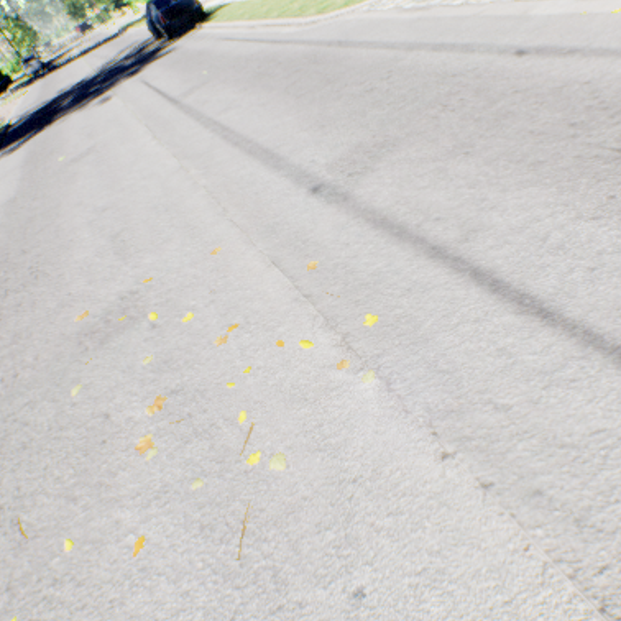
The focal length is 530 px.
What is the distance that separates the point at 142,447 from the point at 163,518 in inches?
24.3

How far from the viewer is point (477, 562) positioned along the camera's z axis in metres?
2.06

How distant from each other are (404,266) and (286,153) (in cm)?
317

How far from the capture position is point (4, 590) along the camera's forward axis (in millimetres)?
3103

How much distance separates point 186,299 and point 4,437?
172cm

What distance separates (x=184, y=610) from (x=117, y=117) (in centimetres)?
1312

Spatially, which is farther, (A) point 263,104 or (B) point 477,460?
(A) point 263,104

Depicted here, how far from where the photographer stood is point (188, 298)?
15.2 feet

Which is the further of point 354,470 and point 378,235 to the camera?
point 378,235

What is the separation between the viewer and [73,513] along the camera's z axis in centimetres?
330

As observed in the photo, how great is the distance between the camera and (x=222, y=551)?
8.61 ft

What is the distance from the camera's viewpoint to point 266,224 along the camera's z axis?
5037 mm

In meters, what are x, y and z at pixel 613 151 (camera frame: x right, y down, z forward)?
(2.09, -1.10, 3.44)

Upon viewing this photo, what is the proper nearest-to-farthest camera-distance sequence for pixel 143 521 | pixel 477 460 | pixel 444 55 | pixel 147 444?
pixel 477 460, pixel 143 521, pixel 147 444, pixel 444 55

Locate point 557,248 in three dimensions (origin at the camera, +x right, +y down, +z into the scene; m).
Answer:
(1.48, -0.37, 3.04)

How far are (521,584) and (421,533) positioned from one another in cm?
43

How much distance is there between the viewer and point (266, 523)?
2623 millimetres

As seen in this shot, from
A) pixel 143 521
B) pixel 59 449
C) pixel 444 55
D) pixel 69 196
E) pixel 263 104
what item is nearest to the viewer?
pixel 143 521

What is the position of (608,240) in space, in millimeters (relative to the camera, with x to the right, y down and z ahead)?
(1711, -406, 2899)

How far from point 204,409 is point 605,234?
8.74 ft

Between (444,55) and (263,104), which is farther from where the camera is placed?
(263,104)

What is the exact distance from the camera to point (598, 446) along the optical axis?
2.14 metres

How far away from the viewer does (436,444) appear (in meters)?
2.51
